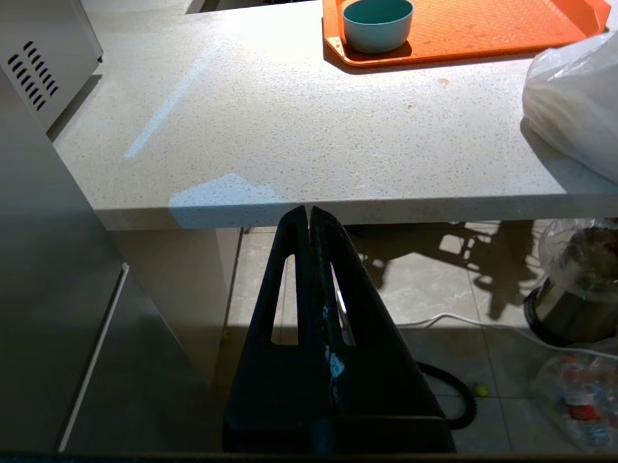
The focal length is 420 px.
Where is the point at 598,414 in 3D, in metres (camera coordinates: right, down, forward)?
(0.646, 0.412, 0.978)

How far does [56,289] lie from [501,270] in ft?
4.229

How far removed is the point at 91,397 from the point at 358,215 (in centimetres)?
33.5

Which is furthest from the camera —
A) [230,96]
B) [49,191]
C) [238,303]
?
[238,303]

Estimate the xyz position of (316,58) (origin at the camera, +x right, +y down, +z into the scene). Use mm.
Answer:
(11, -286, 693)

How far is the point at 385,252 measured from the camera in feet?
4.674

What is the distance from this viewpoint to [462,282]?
1.325m

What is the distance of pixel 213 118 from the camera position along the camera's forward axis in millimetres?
597

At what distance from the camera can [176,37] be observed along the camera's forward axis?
31.40 inches

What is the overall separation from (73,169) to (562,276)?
1057 millimetres

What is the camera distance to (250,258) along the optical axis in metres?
1.436

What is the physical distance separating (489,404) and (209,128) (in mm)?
968

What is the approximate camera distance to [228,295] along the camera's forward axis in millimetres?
1293

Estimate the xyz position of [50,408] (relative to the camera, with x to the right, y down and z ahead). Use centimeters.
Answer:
(-21.5, 14.8, 32.5)

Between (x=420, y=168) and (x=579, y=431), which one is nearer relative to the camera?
(x=420, y=168)

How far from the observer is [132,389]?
0.475m

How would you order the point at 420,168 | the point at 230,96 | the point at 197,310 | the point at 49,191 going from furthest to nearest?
the point at 197,310
the point at 230,96
the point at 420,168
the point at 49,191

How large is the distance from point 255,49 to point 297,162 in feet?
1.087

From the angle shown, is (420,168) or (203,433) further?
(203,433)

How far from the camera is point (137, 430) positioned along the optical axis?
0.480 metres

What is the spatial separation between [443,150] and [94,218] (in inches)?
15.85

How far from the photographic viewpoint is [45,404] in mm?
318

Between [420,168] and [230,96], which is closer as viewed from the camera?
[420,168]
